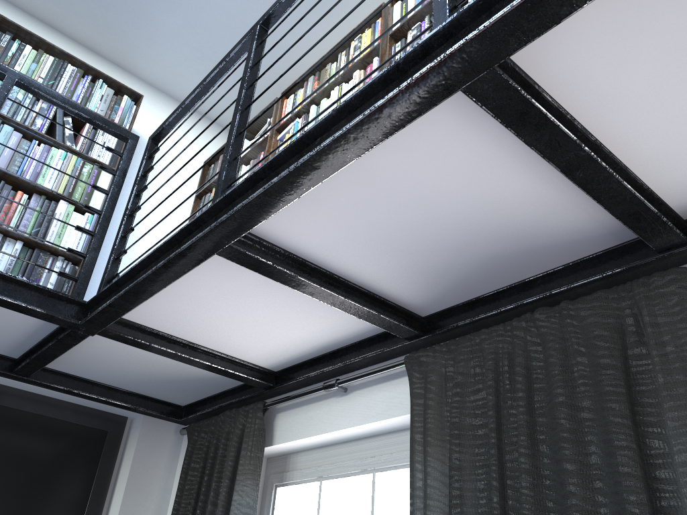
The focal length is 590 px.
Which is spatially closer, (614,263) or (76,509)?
(614,263)

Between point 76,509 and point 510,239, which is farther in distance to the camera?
point 76,509

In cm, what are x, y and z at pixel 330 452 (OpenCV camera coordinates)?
(-5, 92, 248)

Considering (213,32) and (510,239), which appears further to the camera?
(213,32)

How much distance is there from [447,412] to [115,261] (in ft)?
4.50

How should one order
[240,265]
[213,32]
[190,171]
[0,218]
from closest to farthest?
[240,265] < [0,218] < [213,32] < [190,171]

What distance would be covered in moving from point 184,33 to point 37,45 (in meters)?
0.82

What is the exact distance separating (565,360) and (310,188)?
82cm

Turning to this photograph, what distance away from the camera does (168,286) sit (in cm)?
204

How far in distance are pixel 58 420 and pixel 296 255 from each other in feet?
6.44

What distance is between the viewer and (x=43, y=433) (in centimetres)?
292

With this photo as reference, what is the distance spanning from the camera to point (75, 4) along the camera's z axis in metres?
3.52

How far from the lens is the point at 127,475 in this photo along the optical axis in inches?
119

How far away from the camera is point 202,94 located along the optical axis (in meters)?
2.38

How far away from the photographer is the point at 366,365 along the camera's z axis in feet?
7.59

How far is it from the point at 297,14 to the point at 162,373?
2131 millimetres

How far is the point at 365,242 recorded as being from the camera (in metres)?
1.71

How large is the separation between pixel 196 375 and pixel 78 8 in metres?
2.32

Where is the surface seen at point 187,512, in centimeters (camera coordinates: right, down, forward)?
(-71, 128, 272)

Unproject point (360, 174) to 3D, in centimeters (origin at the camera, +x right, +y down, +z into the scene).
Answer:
(4, -15, 145)

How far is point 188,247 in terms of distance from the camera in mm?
1652

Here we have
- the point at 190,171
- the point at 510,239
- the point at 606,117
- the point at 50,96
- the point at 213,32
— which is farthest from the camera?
the point at 190,171

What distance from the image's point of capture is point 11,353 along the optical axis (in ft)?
8.97
